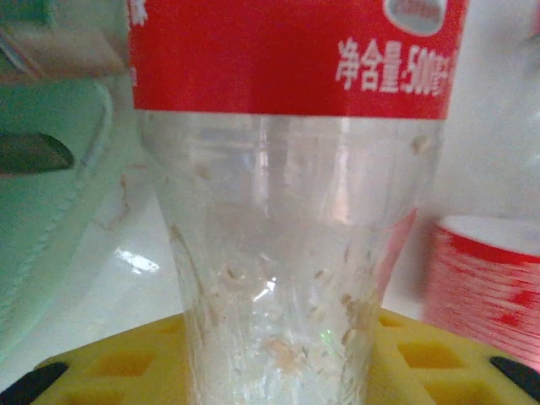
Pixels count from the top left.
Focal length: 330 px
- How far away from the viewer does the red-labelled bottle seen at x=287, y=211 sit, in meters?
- It's about 0.063 m away.
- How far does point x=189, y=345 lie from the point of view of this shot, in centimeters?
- 7.1 cm from the camera.
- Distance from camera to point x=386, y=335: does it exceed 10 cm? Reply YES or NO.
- NO
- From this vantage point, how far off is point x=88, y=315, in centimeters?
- Estimated at 13.5 cm.
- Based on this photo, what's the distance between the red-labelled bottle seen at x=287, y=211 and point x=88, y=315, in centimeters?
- Just about 11.5 cm.
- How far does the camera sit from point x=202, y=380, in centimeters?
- I'd estimate 6.7 cm.
